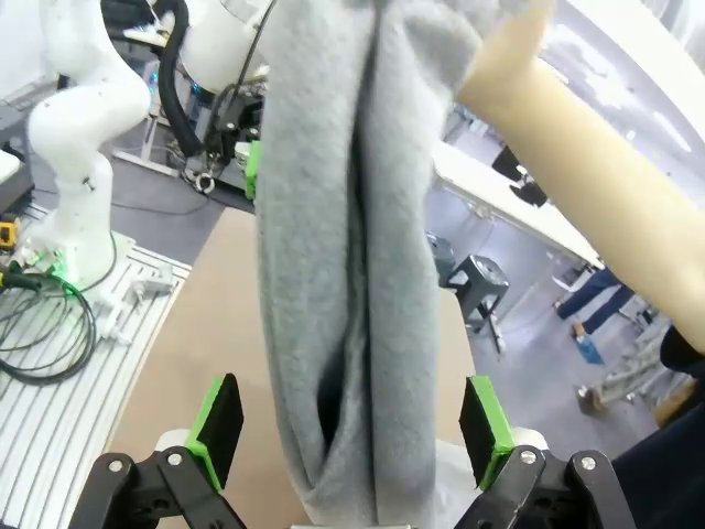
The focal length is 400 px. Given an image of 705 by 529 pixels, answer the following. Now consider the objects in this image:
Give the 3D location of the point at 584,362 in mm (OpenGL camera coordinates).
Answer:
(1878, -702, -2830)

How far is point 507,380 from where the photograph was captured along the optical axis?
7.394 ft

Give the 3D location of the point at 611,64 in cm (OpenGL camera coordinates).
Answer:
(332.0, 271.1, -385.0)

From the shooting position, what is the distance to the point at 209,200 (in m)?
2.29

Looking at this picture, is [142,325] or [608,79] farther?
[608,79]

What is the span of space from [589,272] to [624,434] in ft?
5.94

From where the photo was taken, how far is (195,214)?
2.15 meters

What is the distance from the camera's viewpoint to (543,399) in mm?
2266

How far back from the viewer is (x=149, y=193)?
6.856 feet

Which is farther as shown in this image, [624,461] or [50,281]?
[50,281]

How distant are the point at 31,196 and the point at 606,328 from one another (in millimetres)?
4444

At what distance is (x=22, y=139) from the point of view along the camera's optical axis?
4.871ft

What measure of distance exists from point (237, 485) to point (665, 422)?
8.194ft

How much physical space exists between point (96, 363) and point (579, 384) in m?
2.99

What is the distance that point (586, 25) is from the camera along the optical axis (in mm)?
3182

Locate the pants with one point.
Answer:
(353, 241)

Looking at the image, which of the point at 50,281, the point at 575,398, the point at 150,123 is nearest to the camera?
the point at 50,281

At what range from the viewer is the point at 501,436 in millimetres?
97
